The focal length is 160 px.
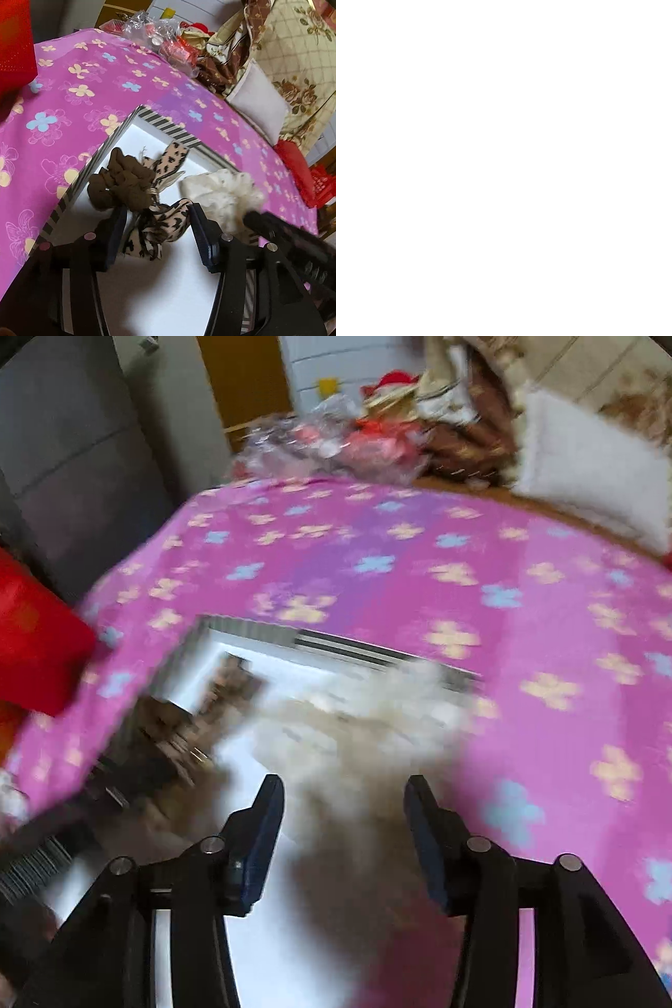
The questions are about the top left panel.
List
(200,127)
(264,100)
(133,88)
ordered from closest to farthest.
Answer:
(133,88) < (200,127) < (264,100)

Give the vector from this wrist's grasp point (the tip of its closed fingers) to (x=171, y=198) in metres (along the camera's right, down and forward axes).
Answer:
(0.013, 0.001, 0.056)

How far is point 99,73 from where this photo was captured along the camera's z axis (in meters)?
0.256

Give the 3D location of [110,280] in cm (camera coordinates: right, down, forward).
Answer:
(-4.7, 9.7, 10.5)

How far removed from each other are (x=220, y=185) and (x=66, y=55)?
39.6 cm

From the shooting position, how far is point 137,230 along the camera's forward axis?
11.9cm

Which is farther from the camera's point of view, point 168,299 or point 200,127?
point 200,127

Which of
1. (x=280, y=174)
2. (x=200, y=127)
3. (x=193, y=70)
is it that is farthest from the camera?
(x=193, y=70)

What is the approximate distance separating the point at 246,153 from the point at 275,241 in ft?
1.084

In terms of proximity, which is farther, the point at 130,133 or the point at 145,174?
the point at 130,133

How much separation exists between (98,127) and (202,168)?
0.535ft

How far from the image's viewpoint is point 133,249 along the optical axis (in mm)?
111

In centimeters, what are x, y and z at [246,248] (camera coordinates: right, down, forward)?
(4.1, 4.1, 6.7)

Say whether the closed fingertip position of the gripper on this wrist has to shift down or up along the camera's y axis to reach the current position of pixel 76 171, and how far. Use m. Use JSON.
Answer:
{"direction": "up", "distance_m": 0.032}

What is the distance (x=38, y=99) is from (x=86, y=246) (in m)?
0.225

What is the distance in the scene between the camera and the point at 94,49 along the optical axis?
0.286 metres

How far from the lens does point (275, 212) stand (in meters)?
0.323

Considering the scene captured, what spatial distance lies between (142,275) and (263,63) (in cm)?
108.3

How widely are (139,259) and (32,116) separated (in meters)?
0.213

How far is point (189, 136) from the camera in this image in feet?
0.729

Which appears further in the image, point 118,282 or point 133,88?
point 133,88

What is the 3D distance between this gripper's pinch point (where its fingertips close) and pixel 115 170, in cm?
5.0

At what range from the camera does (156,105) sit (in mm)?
289

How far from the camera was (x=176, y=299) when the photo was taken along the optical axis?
0.394 feet

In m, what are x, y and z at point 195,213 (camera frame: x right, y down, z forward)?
(0.019, 0.031, 0.105)

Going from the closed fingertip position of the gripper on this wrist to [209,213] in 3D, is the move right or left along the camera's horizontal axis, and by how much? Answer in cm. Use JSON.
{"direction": "right", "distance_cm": 5.7}

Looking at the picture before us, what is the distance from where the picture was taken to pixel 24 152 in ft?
0.388
